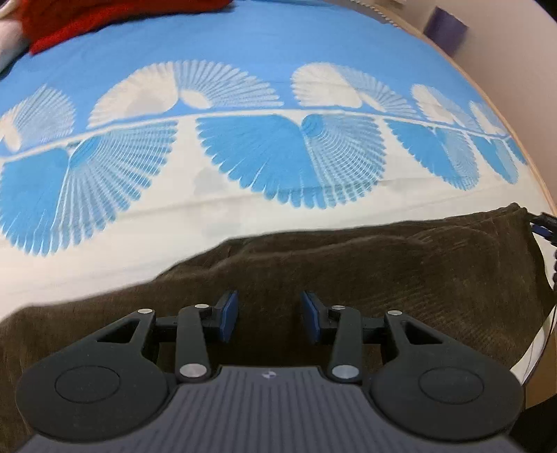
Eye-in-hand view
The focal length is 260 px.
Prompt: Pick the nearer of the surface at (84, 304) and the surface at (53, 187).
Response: surface at (84, 304)

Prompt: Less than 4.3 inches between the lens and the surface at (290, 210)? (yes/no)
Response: no

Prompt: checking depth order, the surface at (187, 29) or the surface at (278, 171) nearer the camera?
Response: surface at (278, 171)

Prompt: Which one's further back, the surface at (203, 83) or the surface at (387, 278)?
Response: surface at (203, 83)

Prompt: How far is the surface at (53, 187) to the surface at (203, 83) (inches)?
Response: 10.3

